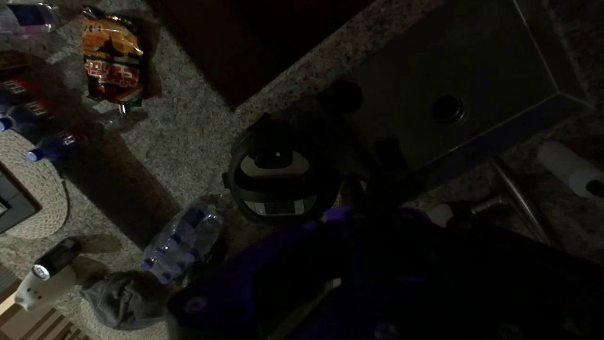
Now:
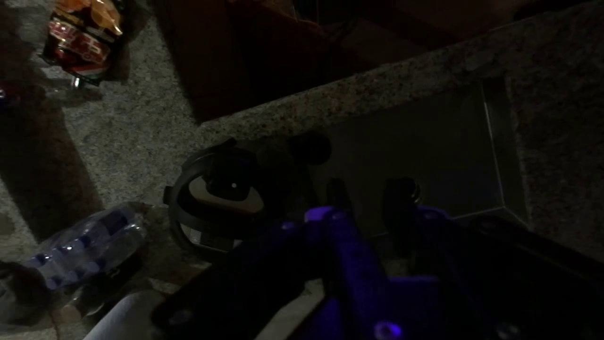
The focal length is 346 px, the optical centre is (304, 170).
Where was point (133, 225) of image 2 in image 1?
[210, 216]
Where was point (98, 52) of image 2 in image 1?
[130, 76]
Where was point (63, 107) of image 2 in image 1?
[121, 134]
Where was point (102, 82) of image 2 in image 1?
[142, 101]
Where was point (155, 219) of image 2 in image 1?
[226, 205]
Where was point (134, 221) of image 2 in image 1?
[209, 212]
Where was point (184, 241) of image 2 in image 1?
[253, 215]
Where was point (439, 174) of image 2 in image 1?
[479, 82]
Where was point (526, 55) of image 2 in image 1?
out of view
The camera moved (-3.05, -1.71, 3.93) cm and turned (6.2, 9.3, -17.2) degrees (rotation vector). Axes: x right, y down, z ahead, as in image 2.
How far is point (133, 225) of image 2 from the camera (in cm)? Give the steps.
In image 1: (210, 216)
Lens distortion: small
Without the rotation = (210, 216) rotated by (-6.2, -9.3, 17.2) degrees = (129, 217)
Disparity in y = 217 − 225 = -8 px, too small to triangulate
Depth by eye ≈ 88.8 cm
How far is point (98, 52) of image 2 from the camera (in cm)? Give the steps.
In image 1: (130, 76)
Lens distortion: small
Without the rotation = (130, 76) rotated by (-6.2, -9.3, 17.2) degrees = (95, 50)
Disparity in x = 95 − 98 = -3 px, too small to triangulate
Depth by eye ≈ 77.0 cm
